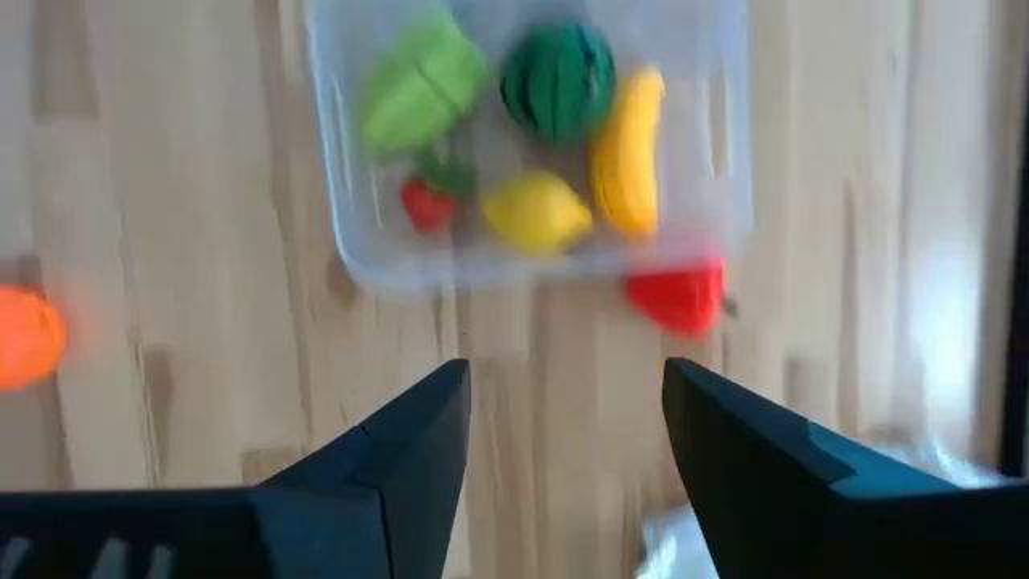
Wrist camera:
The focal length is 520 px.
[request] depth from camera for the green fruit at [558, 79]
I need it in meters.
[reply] It's 0.265 meters away.
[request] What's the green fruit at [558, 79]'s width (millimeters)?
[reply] It measures about 62 millimeters.
